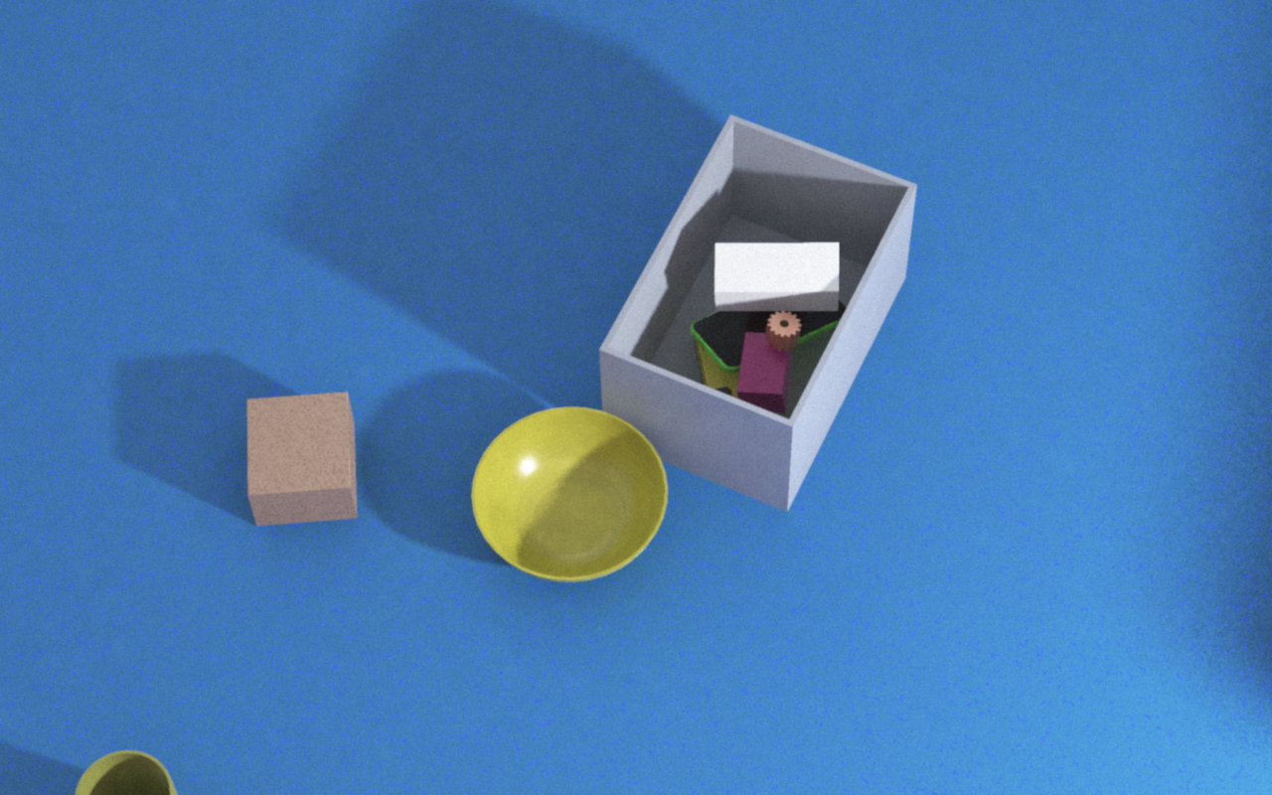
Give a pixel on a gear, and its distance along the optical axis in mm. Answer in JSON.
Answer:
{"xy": [783, 331], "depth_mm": 2725}

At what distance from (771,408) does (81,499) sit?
2.256 feet

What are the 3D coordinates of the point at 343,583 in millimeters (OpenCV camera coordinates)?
(-284, 181, 2742)

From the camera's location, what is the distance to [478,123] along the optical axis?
301.3 centimetres

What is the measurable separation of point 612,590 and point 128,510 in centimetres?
48.7

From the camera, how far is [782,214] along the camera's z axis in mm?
2901

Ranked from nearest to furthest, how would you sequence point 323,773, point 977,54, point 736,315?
point 323,773 → point 736,315 → point 977,54

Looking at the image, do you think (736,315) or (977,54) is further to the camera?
(977,54)

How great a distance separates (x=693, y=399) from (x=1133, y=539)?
18.07 inches

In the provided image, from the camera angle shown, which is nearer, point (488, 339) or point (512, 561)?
point (512, 561)

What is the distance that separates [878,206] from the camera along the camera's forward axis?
2.809 m

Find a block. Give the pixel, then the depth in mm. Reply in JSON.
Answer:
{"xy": [764, 374], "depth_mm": 2734}

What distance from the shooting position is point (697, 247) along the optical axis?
2.858 m

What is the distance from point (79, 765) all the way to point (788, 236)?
2.944ft

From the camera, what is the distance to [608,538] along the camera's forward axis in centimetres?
275.7

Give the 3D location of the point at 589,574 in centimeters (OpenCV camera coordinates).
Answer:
(-4.4, 17.0, 271.2)

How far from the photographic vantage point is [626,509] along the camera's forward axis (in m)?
2.768

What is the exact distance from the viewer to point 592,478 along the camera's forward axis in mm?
2789

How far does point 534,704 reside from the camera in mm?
2676
